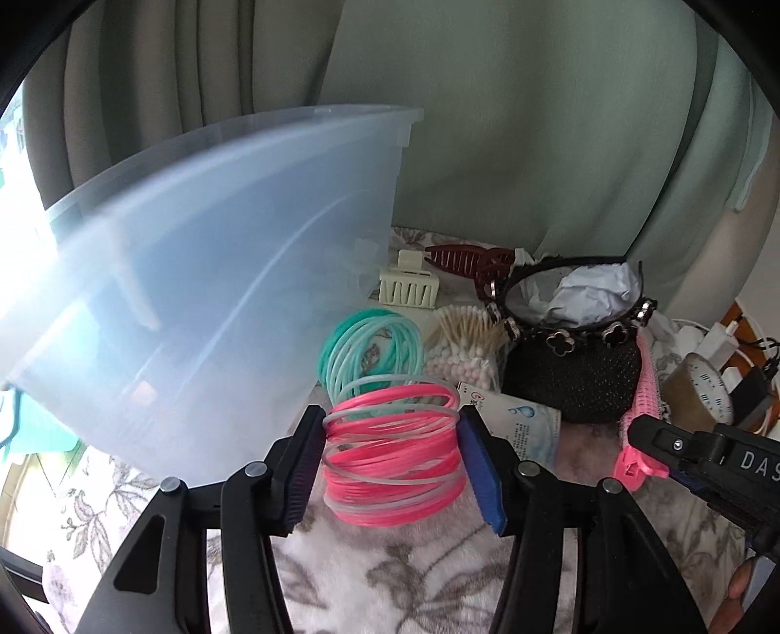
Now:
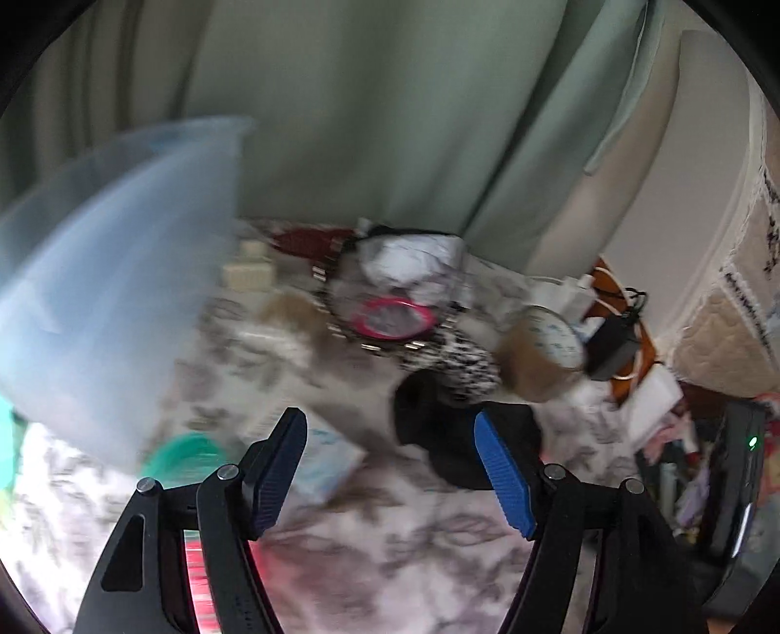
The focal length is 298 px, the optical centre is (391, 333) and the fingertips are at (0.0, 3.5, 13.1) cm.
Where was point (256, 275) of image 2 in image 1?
[416, 289]
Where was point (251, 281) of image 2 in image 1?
[410, 296]
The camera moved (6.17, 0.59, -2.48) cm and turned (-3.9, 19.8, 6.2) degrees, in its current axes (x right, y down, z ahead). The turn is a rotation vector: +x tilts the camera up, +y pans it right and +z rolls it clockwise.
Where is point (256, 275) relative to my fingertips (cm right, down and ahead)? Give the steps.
Match in image 1: (416, 289)
Lens distortion: too large to triangulate
Depth ~ 25.9 cm
Right of the camera ~ -12.8 cm
Down from the camera ~ -5.5 cm
Offset = (right, down, depth) - fingertips = (-12.8, -5.5, 25.9) - (0.0, 3.5, 13.1) = (-12.8, -9.0, 12.8) cm
Between the fingers? no
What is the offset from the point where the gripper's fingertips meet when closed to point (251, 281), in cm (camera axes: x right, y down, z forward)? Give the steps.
Match in image 1: (410, 296)
Lens distortion: too large to triangulate
Depth ~ 26.1 cm
Right of the camera ~ -13.4 cm
Down from the camera ~ -5.0 cm
Offset = (right, down, depth) - fingertips = (-13.4, -5.0, 26.1) - (0.0, 3.5, 13.1) = (-13.4, -8.5, 13.0) cm
Between the fingers? no
